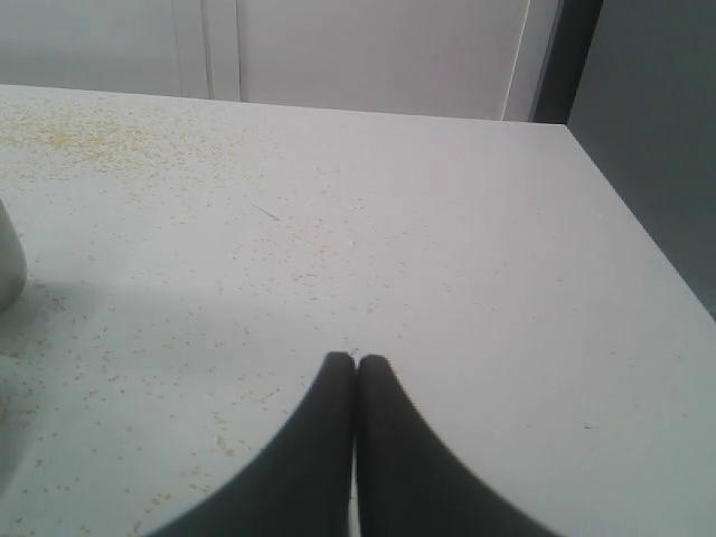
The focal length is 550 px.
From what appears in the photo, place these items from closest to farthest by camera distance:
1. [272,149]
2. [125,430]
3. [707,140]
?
[125,430] → [272,149] → [707,140]

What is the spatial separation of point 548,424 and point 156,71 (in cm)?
102.3

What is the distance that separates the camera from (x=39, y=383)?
338mm

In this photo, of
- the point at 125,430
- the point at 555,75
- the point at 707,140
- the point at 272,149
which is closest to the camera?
the point at 125,430

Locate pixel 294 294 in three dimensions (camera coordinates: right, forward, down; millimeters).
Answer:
(-47, 417, 36)

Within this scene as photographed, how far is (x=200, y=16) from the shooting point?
1.031m

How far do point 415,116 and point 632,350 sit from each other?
41.6 cm

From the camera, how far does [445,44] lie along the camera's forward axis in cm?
103.5

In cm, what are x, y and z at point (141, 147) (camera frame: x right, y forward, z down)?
(-23.1, 59.6, -10.8)

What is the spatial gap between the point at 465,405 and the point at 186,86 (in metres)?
0.964

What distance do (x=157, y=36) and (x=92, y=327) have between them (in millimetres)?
841

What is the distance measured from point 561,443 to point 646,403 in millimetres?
70

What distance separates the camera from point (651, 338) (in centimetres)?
39.3

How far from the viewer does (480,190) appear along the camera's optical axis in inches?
21.84

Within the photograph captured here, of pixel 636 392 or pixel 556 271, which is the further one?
pixel 556 271

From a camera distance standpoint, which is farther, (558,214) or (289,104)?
(289,104)

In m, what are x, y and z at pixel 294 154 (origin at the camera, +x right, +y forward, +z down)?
(-0.068, 0.600, -0.101)

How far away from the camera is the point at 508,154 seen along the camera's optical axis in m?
0.625

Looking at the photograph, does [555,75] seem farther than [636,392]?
Yes

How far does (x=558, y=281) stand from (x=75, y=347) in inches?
14.00

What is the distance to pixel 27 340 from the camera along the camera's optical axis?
365mm

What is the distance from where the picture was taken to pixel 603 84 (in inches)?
37.43

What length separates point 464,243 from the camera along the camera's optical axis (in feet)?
1.577
